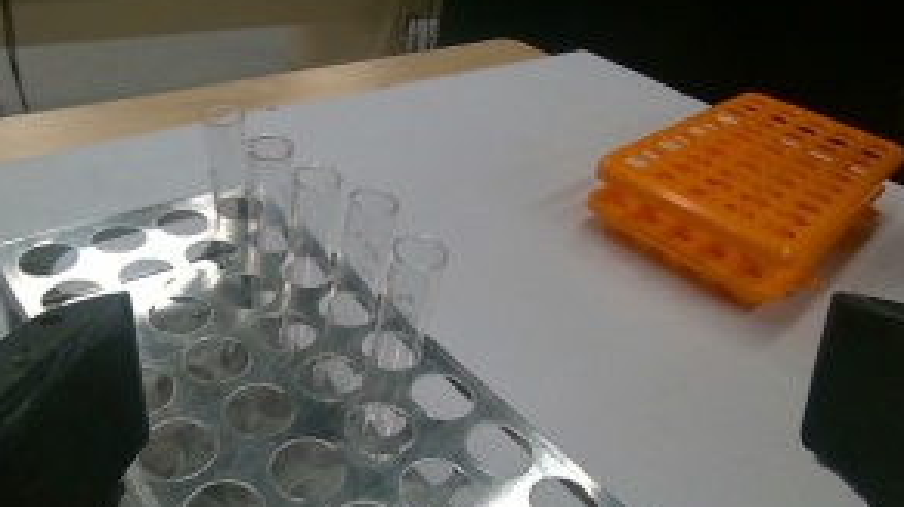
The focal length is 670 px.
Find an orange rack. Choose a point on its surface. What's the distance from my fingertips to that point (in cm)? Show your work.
Where the fingertips would meet: at (463, 341), depth ≈ 11.2 cm
Orange rack: at (732, 193), depth ≈ 38.5 cm
Ahead = object depth - fingertip depth = 38.5 - 11.2 = 27.3 cm
Right of the fingertips ≈ 18.2 cm
Down from the fingertips ≈ -6.9 cm
Straight-line distance = √(ahead² + right² + down²) = √(27.3² + 18.2² + (-6.9)²) = 33.5 cm
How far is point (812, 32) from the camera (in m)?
1.073
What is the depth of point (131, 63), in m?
2.192
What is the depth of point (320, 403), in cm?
18.4
